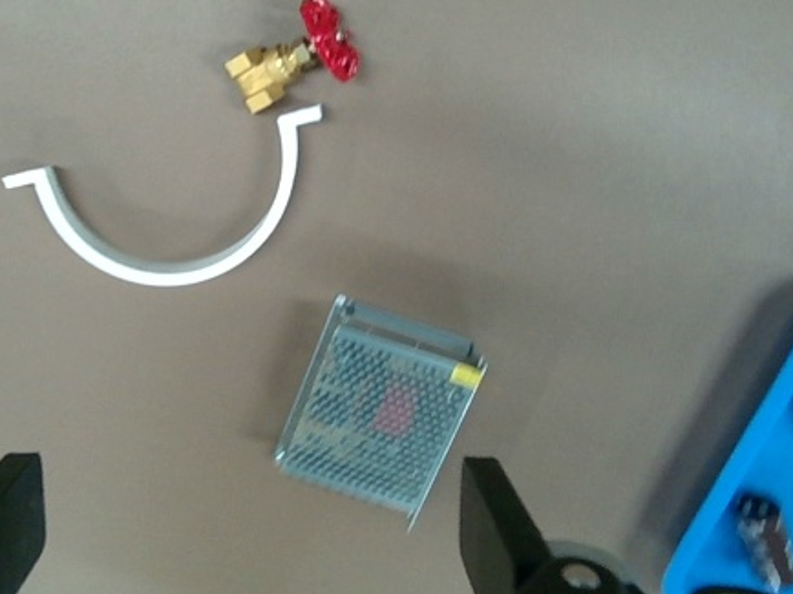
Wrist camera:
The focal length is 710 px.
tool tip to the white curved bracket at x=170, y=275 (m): 0.294
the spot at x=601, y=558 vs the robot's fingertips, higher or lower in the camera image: lower
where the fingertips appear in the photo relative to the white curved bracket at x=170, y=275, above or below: below
